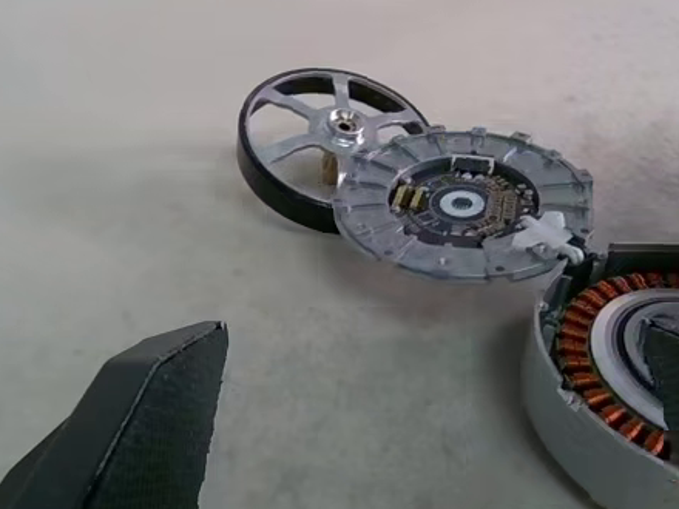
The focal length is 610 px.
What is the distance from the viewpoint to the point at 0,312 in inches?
7.52

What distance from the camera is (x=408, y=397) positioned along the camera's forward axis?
6.53 inches

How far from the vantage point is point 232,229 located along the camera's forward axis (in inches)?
8.75

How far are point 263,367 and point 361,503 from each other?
0.050m

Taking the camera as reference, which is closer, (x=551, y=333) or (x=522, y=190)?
(x=551, y=333)

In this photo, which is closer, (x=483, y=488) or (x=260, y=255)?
(x=483, y=488)

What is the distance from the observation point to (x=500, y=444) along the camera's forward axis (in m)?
0.153

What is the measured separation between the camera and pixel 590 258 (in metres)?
0.168

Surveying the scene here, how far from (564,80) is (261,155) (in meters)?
0.198

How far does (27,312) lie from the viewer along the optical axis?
191mm

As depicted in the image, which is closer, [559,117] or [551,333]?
[551,333]

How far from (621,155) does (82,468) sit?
274 mm

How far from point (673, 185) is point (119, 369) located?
0.252 m

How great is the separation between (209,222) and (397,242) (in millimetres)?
77

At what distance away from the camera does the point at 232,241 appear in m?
0.217

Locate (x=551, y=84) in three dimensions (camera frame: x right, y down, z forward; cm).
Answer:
(11.7, -9.4, 33.3)

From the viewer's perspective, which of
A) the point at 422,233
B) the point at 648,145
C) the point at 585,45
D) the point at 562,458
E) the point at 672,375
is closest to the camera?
the point at 672,375

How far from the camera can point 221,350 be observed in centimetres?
10.3

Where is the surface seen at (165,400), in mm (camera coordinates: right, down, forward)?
(-21, 18, 76)

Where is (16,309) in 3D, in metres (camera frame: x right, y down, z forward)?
(-0.100, 0.017, 0.192)

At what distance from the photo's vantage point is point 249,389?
0.169 meters

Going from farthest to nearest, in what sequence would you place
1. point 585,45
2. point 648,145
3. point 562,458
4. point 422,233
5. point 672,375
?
point 585,45
point 648,145
point 422,233
point 562,458
point 672,375

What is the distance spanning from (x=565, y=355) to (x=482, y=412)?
2.8 cm
